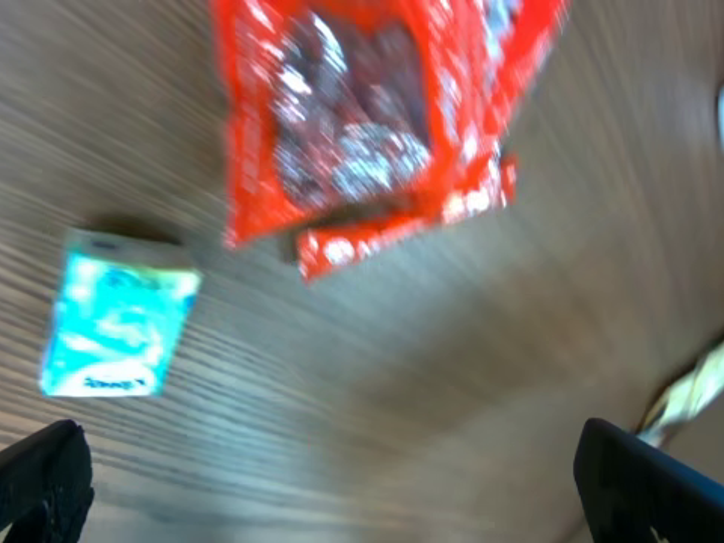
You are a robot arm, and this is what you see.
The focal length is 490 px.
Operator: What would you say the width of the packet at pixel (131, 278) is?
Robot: 5.1 cm
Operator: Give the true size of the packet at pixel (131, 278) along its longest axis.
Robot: 7.4 cm
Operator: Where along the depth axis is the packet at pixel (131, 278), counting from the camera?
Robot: 20.1 cm
